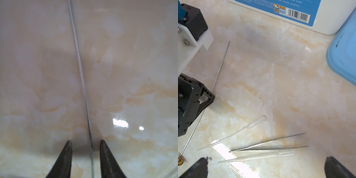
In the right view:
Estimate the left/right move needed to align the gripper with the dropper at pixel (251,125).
Left: 2.5 centimetres.
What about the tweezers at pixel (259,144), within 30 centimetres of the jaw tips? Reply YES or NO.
YES.
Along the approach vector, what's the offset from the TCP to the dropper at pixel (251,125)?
Approximately 12.1 centimetres.
